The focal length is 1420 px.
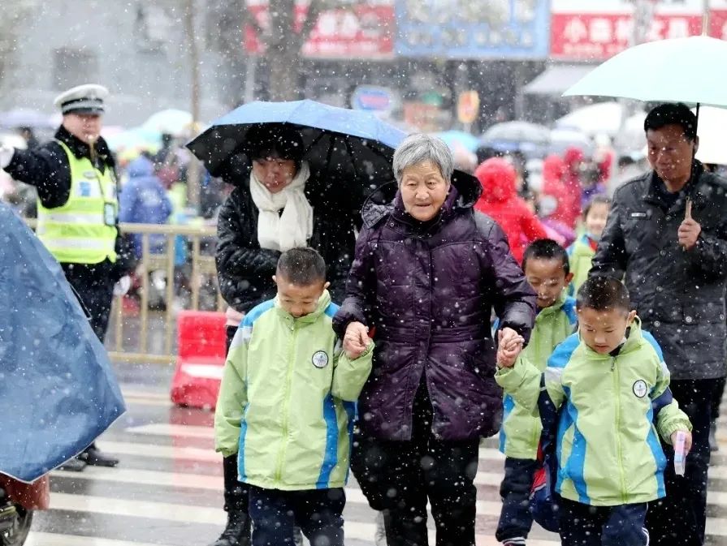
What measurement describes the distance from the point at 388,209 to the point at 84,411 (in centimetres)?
137

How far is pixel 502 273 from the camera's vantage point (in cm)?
528

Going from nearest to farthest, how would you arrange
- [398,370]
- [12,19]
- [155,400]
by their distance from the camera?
[398,370] < [155,400] < [12,19]

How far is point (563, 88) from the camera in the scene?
34.4m

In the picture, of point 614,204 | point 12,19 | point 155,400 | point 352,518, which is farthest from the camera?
point 12,19

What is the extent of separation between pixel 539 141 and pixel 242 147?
22276 mm

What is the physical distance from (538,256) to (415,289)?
1286 mm

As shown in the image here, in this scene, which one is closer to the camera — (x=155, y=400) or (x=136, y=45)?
(x=155, y=400)

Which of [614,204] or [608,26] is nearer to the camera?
[614,204]

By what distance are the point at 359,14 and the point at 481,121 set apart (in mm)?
15280

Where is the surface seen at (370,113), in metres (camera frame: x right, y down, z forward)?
(0.03, -0.72, 6.43)

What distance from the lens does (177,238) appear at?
13.6m

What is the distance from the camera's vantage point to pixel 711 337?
5.95 metres

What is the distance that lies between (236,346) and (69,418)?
0.71 metres

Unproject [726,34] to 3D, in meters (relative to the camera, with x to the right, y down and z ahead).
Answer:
(8.37, -5.51, 32.81)

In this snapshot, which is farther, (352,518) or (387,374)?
(352,518)

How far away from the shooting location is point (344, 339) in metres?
5.29

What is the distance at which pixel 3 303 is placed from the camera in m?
5.27

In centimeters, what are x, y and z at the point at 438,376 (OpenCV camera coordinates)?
(27, 38, 520)

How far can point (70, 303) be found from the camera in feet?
18.0

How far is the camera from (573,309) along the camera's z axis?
6.45 metres

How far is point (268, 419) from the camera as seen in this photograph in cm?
541

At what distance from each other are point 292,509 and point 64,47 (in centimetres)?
3309
